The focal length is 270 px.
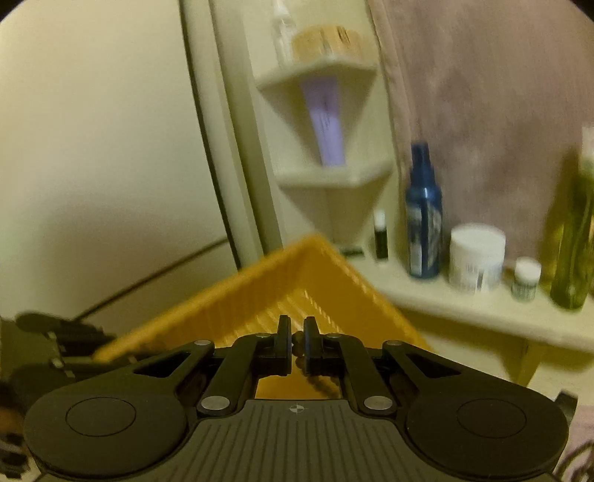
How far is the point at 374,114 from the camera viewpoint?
1.024 feet

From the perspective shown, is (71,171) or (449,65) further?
(71,171)

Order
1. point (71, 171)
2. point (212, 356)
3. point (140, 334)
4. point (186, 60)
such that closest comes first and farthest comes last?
point (212, 356)
point (140, 334)
point (71, 171)
point (186, 60)

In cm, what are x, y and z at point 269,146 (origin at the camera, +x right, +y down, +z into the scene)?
(-3.1, -13.2, 32.3)

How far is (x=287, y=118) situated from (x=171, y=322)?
268 mm

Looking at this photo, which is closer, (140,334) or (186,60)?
(140,334)

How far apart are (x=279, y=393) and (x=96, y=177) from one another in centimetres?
43.8

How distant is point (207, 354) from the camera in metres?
0.079

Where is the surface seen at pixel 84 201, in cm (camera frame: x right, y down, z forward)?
(-36.0, -9.2, 37.1)

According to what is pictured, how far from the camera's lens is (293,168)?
0.343 meters

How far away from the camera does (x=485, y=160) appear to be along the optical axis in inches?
9.14

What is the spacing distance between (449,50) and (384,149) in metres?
0.158

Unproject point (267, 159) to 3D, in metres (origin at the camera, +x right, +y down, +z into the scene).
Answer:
(-0.033, -0.116, 0.328)

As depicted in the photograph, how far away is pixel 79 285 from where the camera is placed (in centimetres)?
39.0

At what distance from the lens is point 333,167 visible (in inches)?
12.39

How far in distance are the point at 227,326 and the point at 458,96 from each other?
331 millimetres

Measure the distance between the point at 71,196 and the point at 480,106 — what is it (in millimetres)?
590

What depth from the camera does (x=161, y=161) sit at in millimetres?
443

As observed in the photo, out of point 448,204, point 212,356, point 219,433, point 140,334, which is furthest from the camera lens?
point 448,204

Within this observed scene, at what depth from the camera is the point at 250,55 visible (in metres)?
0.272

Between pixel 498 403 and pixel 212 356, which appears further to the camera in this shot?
pixel 212 356

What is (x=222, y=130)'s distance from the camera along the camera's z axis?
484mm

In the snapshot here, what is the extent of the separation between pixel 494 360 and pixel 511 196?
200 mm
